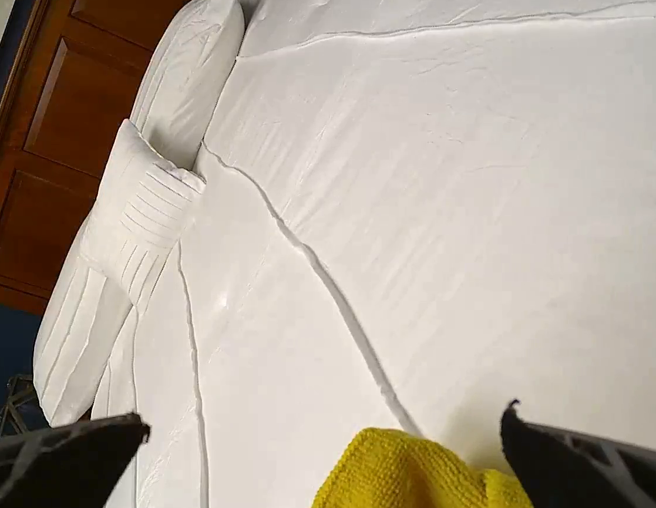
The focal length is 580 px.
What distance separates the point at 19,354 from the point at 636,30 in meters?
2.468

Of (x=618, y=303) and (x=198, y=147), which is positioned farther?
(x=198, y=147)

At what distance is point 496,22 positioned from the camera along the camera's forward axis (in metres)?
0.360

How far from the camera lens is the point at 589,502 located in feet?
0.264

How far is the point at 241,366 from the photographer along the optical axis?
0.570m

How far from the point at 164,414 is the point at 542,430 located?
76.0 centimetres

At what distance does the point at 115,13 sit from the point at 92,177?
1.882 feet

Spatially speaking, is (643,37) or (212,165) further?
(212,165)

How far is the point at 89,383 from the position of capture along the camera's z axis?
149.8 centimetres

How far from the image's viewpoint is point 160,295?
1.174 m

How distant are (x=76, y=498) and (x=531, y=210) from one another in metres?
0.222

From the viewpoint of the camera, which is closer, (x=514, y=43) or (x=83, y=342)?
(x=514, y=43)

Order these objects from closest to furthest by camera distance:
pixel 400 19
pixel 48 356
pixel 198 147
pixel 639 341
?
1. pixel 639 341
2. pixel 400 19
3. pixel 198 147
4. pixel 48 356

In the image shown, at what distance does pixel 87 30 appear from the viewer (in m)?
1.852

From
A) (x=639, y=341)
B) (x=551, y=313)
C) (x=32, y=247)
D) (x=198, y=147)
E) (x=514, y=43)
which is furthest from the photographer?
(x=32, y=247)

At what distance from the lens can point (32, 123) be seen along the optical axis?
1.902 metres

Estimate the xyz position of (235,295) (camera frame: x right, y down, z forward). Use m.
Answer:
(-0.115, 0.049, 0.707)

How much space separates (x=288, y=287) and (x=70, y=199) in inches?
69.67

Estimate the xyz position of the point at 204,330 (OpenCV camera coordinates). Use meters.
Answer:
(-0.167, 0.102, 0.767)

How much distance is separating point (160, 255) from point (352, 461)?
3.703ft

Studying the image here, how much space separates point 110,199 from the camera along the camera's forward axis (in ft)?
4.204

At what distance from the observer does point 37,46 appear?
5.979 feet

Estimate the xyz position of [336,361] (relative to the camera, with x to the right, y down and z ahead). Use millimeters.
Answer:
(6, 70, 376)
